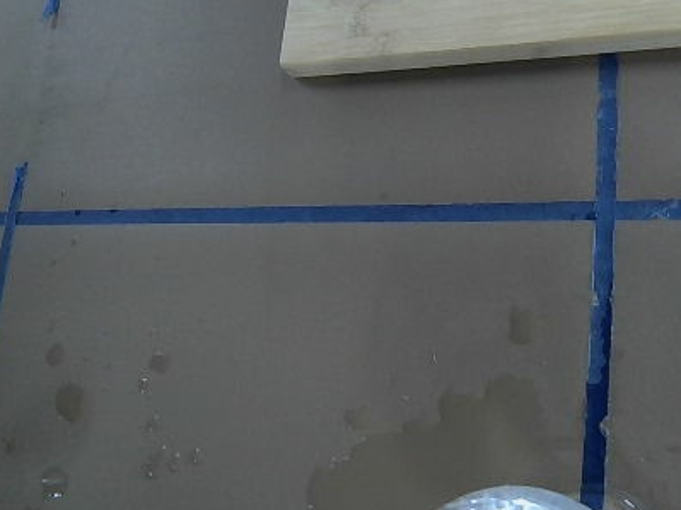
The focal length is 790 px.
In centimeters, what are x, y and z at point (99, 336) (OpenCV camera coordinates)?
(-15.1, 5.1, 50.2)

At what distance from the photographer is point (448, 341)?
0.402 m

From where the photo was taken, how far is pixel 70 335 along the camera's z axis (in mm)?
512

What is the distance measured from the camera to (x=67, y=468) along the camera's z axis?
488 millimetres

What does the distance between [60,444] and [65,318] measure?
0.262 ft

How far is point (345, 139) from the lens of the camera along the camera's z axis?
1.501 feet

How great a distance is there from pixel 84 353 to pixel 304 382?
0.159 m

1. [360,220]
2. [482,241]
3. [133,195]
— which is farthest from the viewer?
[133,195]

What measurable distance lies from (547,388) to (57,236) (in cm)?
34.0

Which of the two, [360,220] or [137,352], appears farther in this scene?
[137,352]

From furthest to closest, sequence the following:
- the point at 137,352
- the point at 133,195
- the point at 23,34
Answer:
the point at 23,34 → the point at 133,195 → the point at 137,352

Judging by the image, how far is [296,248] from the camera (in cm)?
45.4

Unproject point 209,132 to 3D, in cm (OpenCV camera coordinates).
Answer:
(-8.3, -7.8, 50.3)

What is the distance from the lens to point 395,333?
41.6cm

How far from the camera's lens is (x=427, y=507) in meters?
0.386

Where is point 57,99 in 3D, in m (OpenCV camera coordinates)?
(-0.201, -0.110, 0.569)

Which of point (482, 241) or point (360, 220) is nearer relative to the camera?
point (482, 241)

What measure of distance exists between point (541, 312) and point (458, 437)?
7.4 cm

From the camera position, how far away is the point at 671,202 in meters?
0.370

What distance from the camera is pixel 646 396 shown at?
1.165ft

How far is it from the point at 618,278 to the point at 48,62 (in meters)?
0.432

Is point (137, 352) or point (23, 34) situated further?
point (23, 34)

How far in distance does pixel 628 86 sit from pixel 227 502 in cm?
30.5
